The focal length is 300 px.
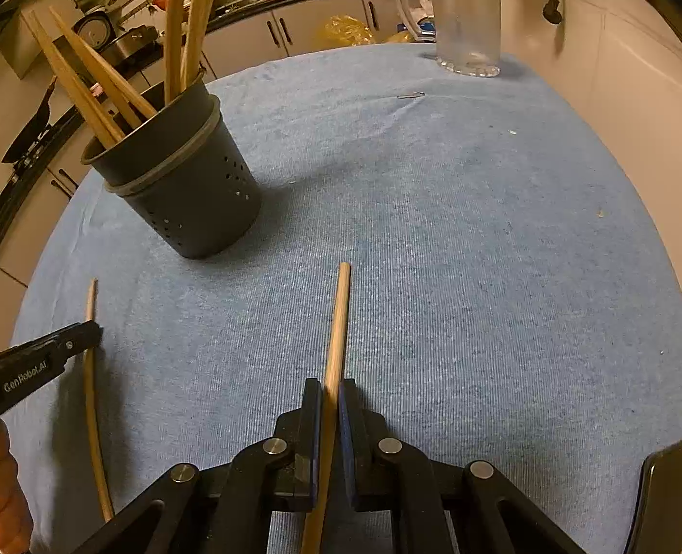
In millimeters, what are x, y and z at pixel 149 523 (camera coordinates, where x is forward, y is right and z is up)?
(40, -45, -57)

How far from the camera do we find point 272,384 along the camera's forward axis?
0.13 meters

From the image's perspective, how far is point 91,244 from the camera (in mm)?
231

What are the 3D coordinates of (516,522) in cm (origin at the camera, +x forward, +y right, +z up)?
(4.3, 4.4, -5.6)

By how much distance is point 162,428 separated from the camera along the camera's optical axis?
4.94 inches

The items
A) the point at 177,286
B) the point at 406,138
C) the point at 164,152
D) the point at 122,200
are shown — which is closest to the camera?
the point at 164,152

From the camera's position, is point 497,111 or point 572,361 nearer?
point 572,361

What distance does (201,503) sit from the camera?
53 mm

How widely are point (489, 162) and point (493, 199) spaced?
1.51 inches

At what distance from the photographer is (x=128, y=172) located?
0.11m

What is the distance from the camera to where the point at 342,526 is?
92 mm

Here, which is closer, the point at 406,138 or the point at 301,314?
the point at 301,314

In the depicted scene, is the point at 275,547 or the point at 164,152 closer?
the point at 275,547

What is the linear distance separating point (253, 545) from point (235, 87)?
45.4cm

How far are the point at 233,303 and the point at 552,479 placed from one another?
187mm

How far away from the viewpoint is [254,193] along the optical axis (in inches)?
7.30

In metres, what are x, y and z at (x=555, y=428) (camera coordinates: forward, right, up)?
(0.095, 0.099, -0.064)

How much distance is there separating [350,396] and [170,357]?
0.363ft

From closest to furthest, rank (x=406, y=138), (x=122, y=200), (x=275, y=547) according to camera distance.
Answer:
(x=275, y=547), (x=406, y=138), (x=122, y=200)

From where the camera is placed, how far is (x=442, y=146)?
0.19 meters

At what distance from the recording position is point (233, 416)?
0.410 feet

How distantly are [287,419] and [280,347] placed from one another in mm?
51

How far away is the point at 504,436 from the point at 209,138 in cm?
20.0
